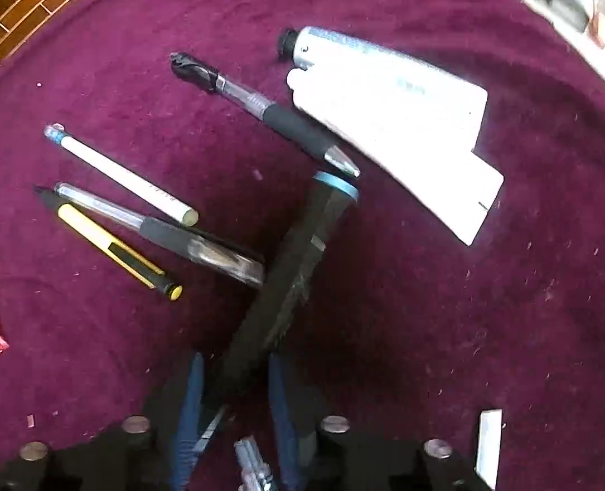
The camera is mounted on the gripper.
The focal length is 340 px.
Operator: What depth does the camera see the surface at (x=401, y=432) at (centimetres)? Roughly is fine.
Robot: 11 cm
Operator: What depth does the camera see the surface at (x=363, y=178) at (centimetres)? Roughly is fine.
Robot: 14 cm
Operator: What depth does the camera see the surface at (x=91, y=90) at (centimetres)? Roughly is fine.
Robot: 19 cm
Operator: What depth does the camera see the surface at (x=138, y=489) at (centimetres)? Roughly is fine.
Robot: 5 cm
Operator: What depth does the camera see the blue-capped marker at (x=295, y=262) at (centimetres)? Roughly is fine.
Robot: 12 cm
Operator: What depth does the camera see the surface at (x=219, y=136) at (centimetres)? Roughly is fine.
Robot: 15 cm
